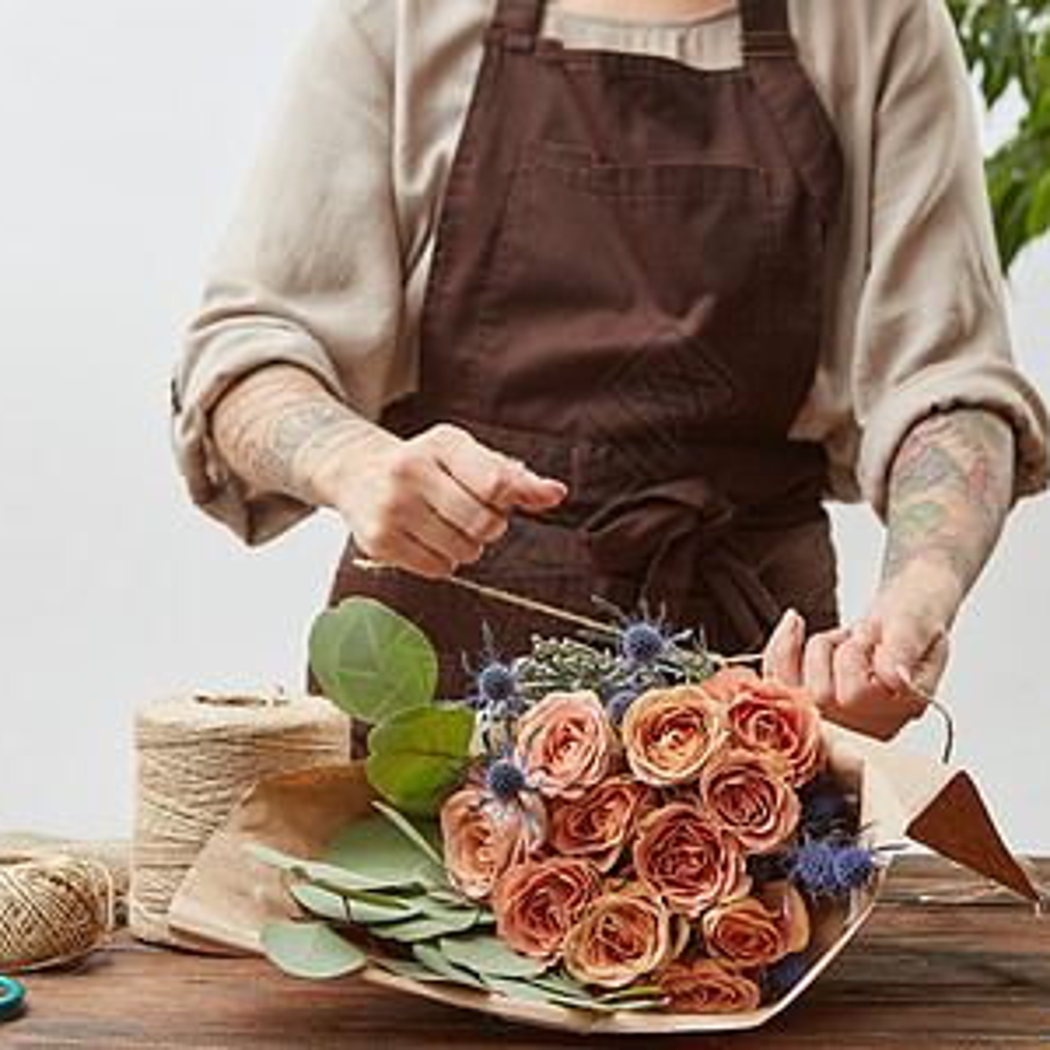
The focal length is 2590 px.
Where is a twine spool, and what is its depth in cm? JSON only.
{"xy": [211, 778], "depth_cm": 138.5}
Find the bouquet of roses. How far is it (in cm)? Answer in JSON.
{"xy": [579, 824], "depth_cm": 128.4}
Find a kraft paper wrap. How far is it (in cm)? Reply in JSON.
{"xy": [344, 796], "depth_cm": 134.6}
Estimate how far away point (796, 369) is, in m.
1.717
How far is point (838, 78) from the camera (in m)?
1.752
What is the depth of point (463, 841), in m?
1.293
